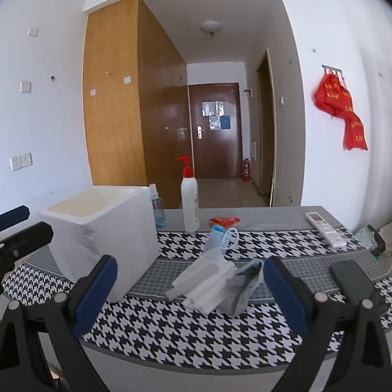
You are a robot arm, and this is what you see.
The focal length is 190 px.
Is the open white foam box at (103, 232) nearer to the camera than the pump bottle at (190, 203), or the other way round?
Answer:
Should be the open white foam box.
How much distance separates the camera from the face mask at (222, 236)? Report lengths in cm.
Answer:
Its depth is about 33.6 cm.
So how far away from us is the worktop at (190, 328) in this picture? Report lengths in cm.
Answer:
About 23.0 cm from the camera.
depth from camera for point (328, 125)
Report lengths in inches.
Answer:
That's 44.2 in.
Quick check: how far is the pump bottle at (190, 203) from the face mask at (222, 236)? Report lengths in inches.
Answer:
6.5 in or so.
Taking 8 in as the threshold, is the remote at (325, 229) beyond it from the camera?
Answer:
Yes.
